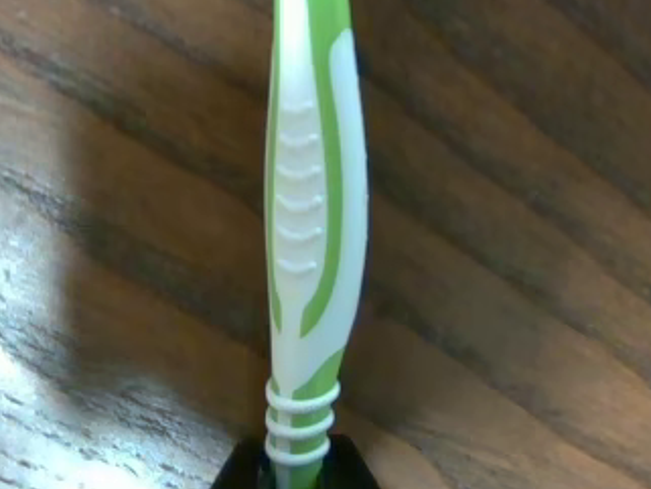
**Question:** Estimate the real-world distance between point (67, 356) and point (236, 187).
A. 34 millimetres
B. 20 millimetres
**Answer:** A. 34 millimetres

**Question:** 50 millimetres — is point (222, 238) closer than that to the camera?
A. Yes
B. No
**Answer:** B. No

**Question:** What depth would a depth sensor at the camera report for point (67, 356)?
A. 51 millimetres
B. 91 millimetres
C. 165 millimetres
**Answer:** B. 91 millimetres

